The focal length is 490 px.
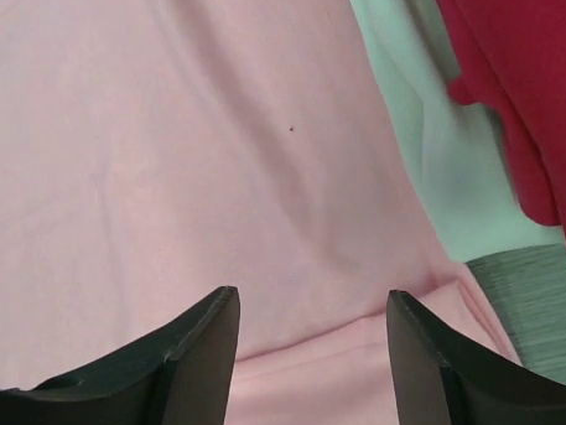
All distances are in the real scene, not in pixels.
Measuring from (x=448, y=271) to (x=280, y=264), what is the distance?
0.274ft

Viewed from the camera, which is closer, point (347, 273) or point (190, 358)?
point (190, 358)

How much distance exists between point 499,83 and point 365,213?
11.3cm

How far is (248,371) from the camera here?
267 millimetres

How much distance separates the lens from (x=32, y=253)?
31.9 cm

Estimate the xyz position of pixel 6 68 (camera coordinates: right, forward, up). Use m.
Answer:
(-0.160, 0.298, 0.083)

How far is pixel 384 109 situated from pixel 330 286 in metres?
0.09

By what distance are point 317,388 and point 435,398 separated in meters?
0.18

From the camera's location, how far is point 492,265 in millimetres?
206

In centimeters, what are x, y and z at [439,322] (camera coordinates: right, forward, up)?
(3.6, 10.8, -2.5)

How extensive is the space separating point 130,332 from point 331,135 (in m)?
0.17

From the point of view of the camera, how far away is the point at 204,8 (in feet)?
0.79

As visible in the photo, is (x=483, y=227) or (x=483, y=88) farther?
(x=483, y=227)

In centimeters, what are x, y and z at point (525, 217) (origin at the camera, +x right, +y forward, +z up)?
(7.4, 14.3, -0.1)

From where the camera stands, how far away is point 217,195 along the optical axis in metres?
0.26

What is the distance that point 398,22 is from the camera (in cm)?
13.6

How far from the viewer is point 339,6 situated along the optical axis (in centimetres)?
21.4

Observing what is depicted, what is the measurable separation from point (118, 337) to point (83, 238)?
0.06 m

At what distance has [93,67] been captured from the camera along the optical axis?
273mm

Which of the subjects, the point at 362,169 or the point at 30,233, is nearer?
the point at 362,169

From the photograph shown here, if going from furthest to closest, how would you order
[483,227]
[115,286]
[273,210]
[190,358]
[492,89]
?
[115,286]
[273,210]
[483,227]
[492,89]
[190,358]

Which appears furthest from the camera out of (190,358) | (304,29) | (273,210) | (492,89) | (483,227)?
(273,210)

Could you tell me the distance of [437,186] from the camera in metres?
0.16
